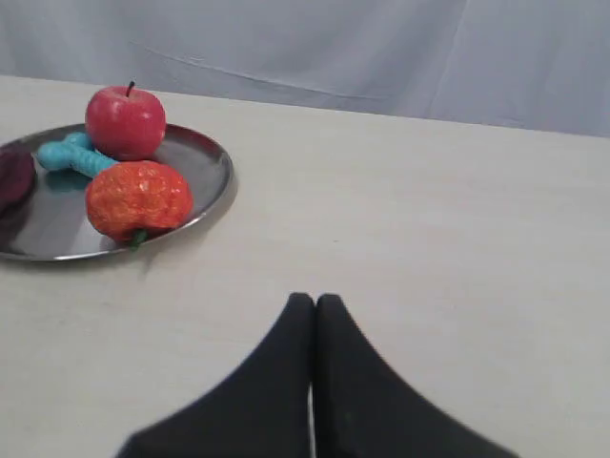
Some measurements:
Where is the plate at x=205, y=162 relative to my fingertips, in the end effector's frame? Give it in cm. 10.6 cm to the left, then 5.9 cm down, then 40.7 cm forward
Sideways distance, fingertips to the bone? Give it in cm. 22.9 cm to the left
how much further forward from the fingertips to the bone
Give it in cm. 36.9 cm
